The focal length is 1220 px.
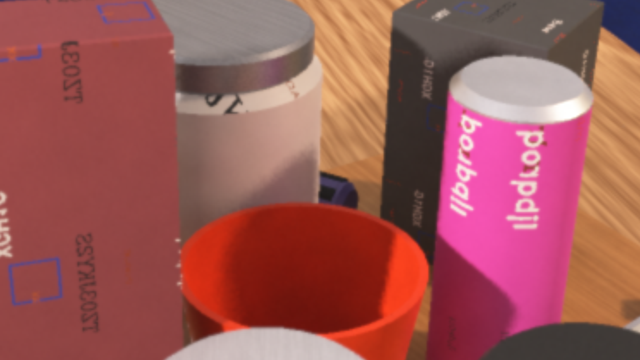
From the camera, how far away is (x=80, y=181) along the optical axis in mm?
350

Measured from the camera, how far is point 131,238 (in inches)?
14.36

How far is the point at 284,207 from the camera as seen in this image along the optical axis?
0.467 meters

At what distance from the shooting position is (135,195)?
35.8 centimetres

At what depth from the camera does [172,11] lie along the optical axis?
48.5cm

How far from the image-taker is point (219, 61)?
0.445 m

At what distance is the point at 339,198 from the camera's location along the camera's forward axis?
588mm
